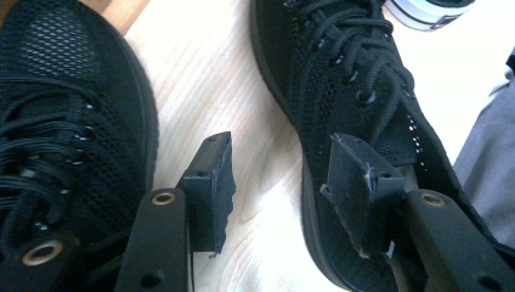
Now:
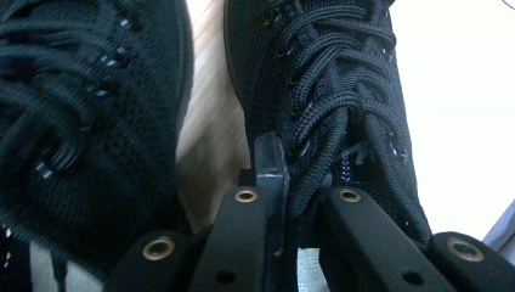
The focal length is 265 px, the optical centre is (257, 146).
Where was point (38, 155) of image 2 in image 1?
[36, 217]
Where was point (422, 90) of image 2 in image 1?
hidden
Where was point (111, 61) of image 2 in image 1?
[82, 138]
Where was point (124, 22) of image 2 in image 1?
[89, 106]
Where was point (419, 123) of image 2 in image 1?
hidden
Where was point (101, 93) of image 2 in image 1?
[77, 162]
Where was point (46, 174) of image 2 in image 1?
[43, 227]
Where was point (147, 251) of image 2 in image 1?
on the gripper
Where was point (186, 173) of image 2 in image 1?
hidden
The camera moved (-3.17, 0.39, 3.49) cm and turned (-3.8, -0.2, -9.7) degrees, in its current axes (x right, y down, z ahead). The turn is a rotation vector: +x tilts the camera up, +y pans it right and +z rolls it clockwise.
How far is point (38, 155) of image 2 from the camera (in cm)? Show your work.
Same point in image 1: (36, 217)
Lens distortion: small
With the camera's turn undone = (36, 217) rotated by (3.8, 0.2, 9.7) degrees = (33, 161)
Parallax in y = 161 − 155 = 6 px, too small to triangulate
Estimated depth ≈ 7.1 cm
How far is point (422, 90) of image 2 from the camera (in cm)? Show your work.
Same point in image 1: hidden, so can't triangulate
Estimated depth ≈ 18.6 cm
